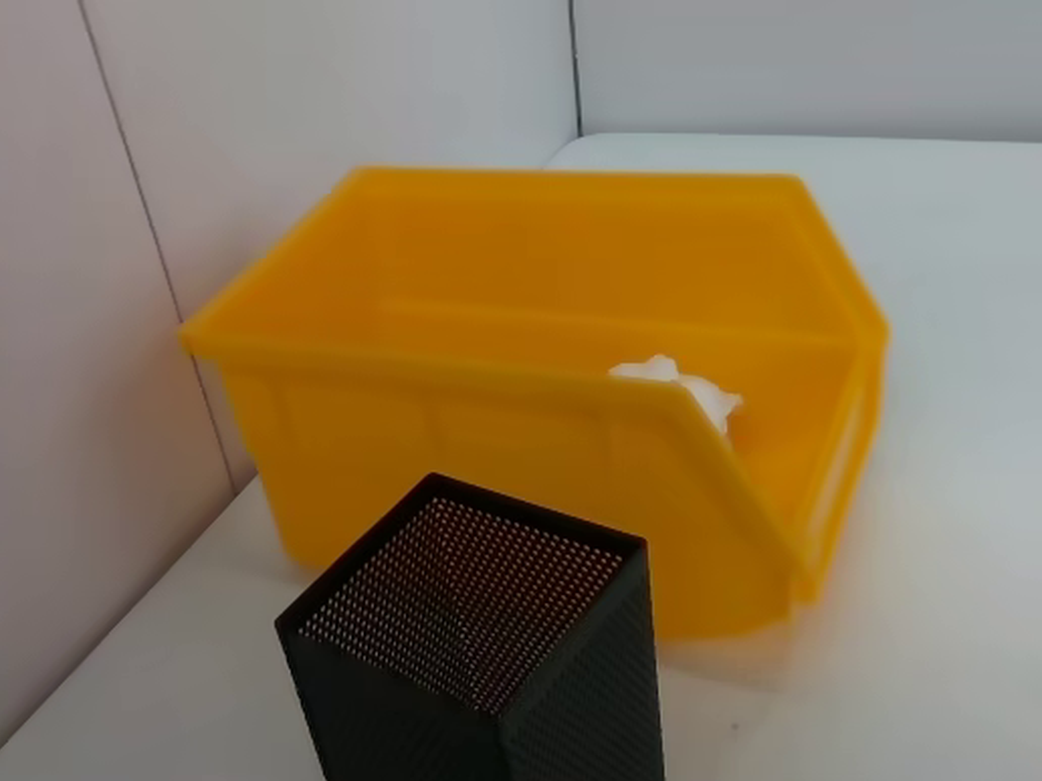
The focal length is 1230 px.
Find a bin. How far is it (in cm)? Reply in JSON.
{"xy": [439, 323], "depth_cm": 53.2}
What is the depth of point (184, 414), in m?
0.52
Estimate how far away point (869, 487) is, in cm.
48.1
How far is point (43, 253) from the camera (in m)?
0.44
